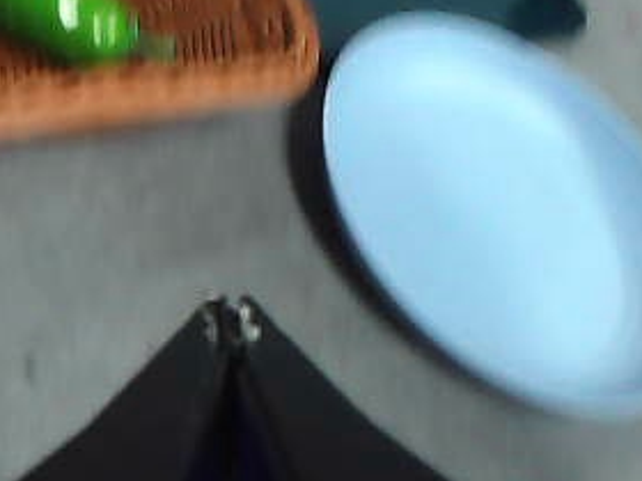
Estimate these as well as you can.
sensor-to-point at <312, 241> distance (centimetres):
42.2
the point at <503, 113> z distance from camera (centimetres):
52.9
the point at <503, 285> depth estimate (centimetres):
46.6
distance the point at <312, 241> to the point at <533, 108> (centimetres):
17.3
